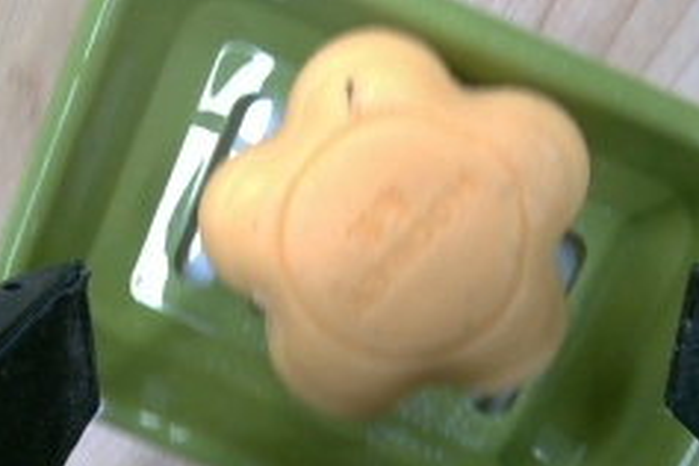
the orange flower-shaped soap at (399, 213) est. width - 6 cm
the green soap dish at (134, 119) or the orange flower-shaped soap at (399, 213) farther away - the green soap dish
the orange flower-shaped soap at (399, 213) / the green soap dish at (134, 119) distance - 6 cm
